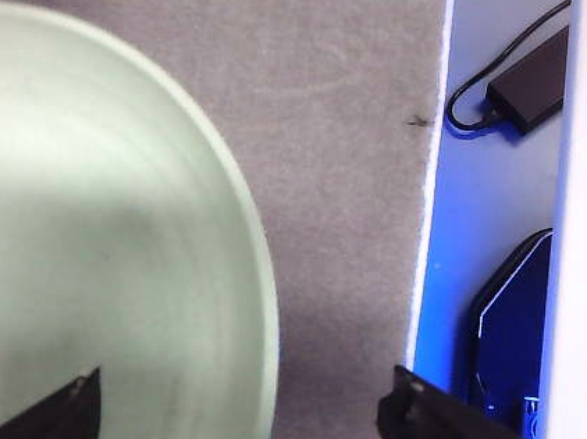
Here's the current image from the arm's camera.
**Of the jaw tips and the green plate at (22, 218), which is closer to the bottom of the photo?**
the jaw tips

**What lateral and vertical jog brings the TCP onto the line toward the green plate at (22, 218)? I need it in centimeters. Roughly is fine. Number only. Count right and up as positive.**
-7, 2

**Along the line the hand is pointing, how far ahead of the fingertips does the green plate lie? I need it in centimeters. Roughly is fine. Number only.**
7

